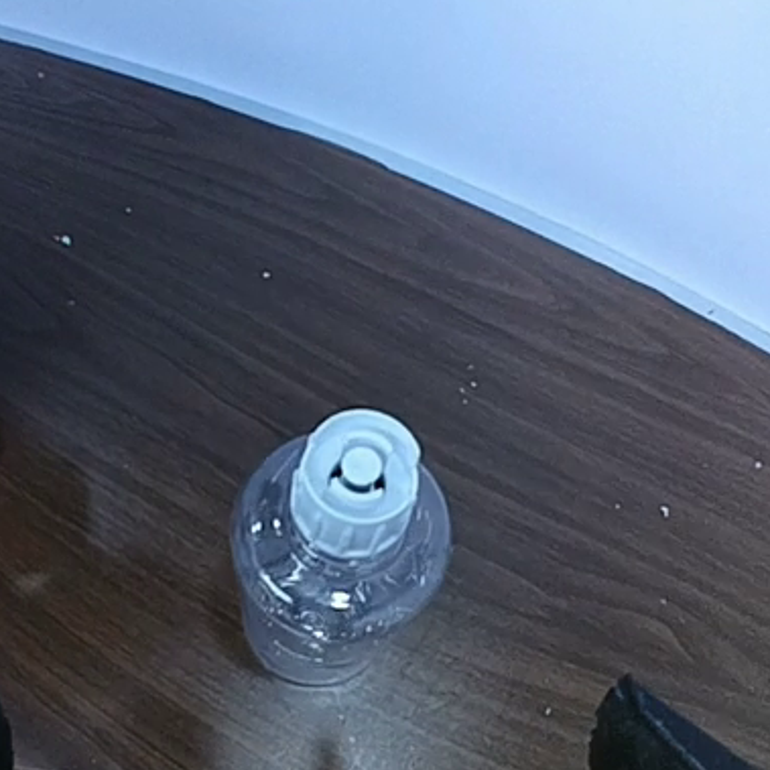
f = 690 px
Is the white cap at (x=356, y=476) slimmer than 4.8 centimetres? yes
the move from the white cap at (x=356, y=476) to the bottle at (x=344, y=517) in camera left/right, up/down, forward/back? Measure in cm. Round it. 0 to the left, 1 down and 0 forward
